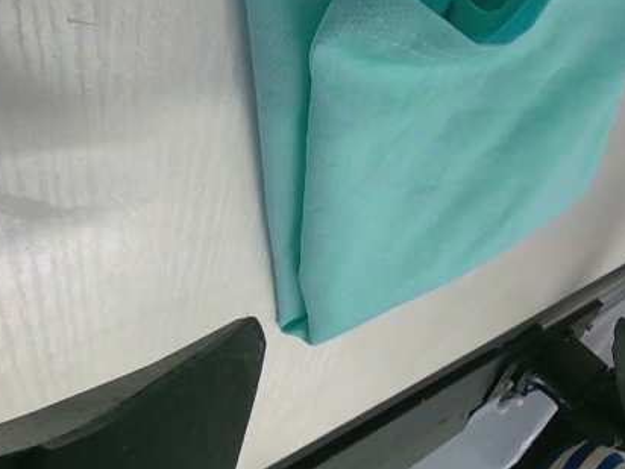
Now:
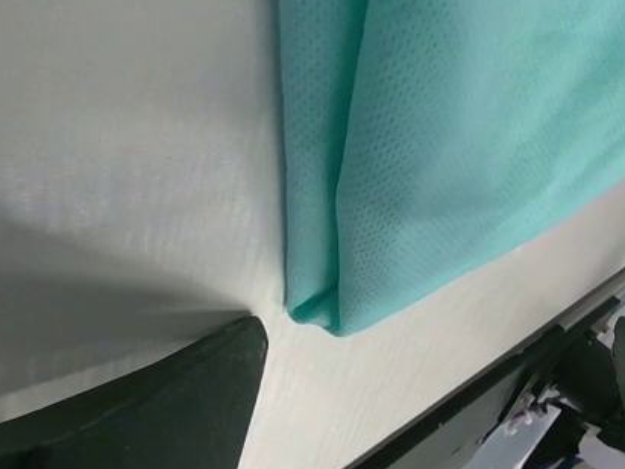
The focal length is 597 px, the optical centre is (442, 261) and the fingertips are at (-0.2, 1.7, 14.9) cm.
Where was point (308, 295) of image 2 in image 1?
[291, 317]
